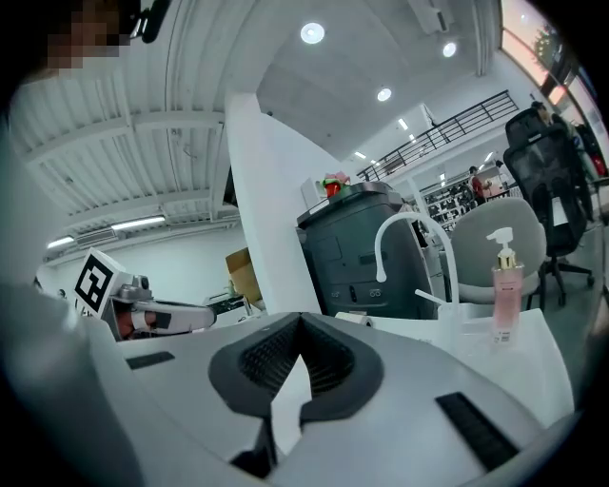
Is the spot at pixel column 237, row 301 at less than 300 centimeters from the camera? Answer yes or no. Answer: yes
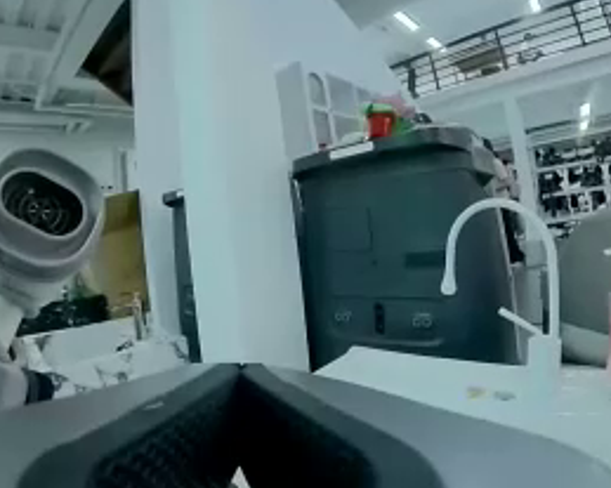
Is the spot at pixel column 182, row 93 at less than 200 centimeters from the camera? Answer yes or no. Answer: yes
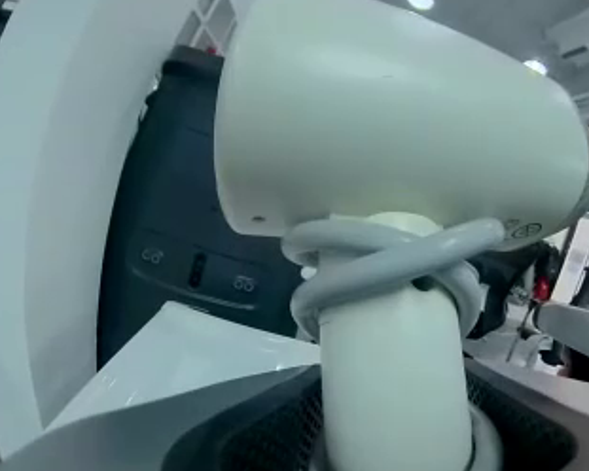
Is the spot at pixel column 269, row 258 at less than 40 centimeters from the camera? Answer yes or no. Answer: no
